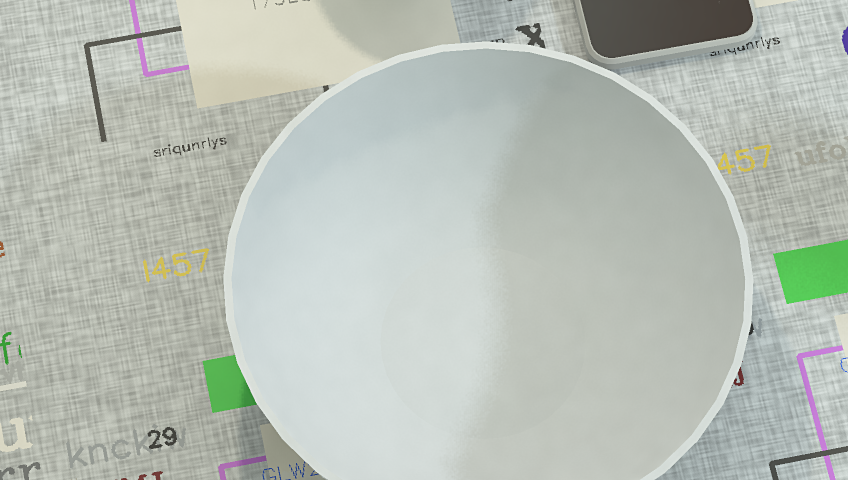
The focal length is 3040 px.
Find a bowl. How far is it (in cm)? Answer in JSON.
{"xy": [488, 274], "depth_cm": 118.5}
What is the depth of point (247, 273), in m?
1.132
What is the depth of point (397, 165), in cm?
118.0
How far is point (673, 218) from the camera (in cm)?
116.1
